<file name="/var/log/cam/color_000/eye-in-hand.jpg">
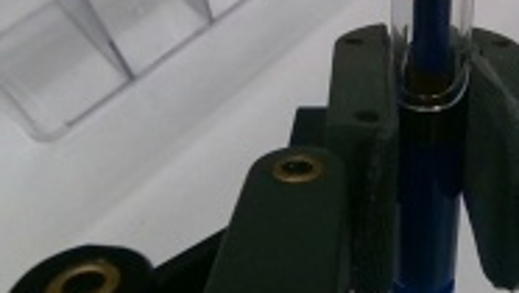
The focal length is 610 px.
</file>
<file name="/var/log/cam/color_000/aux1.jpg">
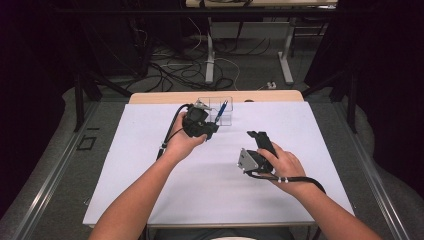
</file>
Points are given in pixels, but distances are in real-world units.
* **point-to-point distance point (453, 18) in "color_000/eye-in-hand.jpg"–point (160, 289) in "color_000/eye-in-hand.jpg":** 2 in
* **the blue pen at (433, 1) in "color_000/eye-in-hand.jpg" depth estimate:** 4 in
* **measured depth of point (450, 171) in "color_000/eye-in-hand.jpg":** 4 in
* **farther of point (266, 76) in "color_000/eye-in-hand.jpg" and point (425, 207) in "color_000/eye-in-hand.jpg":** point (266, 76) in "color_000/eye-in-hand.jpg"
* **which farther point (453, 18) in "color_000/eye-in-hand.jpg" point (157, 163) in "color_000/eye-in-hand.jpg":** point (157, 163) in "color_000/eye-in-hand.jpg"
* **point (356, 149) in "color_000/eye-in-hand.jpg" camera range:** 3 in
